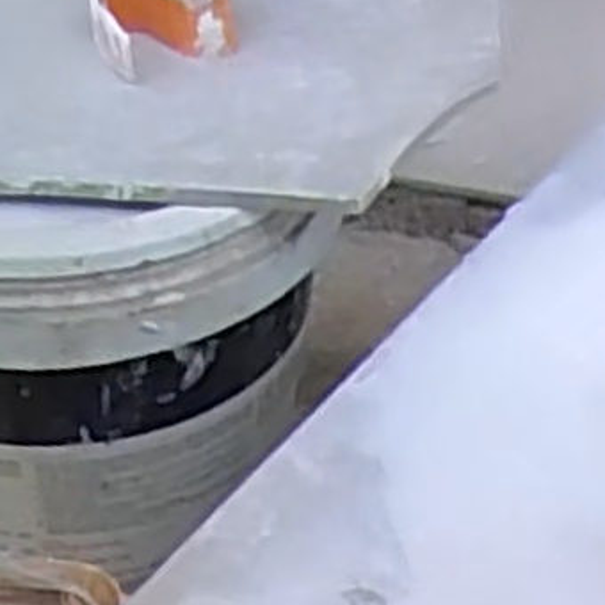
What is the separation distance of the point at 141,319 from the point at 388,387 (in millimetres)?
122

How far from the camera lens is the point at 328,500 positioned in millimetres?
579

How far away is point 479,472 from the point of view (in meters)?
0.605

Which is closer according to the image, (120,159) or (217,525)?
(217,525)

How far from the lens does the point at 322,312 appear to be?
3.628ft

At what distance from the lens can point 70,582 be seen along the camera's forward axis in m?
0.538

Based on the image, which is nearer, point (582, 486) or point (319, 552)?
point (319, 552)

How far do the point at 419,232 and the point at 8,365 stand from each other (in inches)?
21.67

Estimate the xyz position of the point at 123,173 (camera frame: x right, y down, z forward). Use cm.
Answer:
(-8.4, -6.0, 66.0)

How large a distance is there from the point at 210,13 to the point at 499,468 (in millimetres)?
292

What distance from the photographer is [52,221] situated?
2.141ft

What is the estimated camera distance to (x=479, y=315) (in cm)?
69.5

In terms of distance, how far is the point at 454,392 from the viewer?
654 mm

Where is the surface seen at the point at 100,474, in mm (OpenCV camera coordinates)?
(-108, 92, 735)

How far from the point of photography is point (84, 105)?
712 millimetres

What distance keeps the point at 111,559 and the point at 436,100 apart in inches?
12.43

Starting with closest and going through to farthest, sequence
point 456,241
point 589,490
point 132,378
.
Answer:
point 589,490, point 132,378, point 456,241

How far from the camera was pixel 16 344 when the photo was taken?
0.649 metres

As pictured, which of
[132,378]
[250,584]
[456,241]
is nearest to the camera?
[250,584]

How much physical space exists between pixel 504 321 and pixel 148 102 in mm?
212

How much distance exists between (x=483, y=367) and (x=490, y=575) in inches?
5.29

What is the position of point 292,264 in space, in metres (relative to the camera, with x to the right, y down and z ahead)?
(-0.005, -0.019, 0.703)
